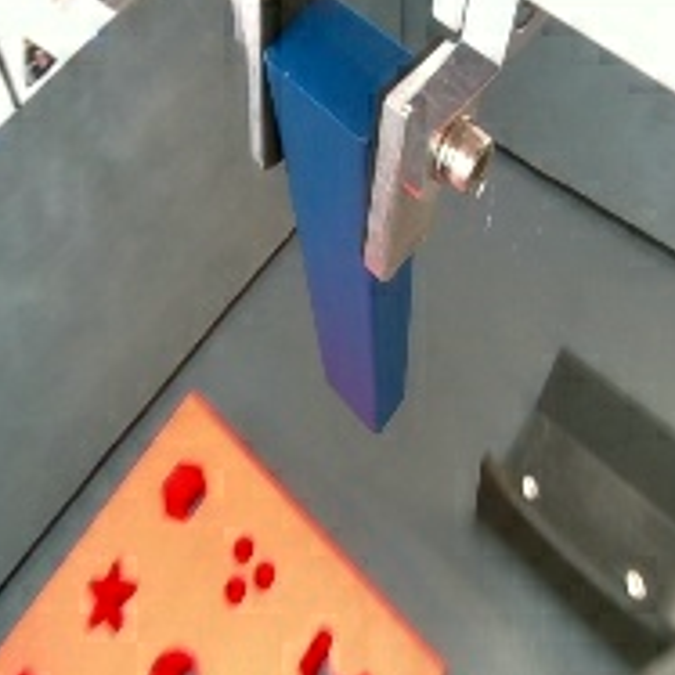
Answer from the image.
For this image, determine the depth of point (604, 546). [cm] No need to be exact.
39

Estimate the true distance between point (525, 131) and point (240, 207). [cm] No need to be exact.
26

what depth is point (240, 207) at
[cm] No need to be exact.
51

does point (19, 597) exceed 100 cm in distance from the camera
no

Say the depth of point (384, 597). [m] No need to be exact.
0.40

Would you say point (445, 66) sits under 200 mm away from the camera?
yes

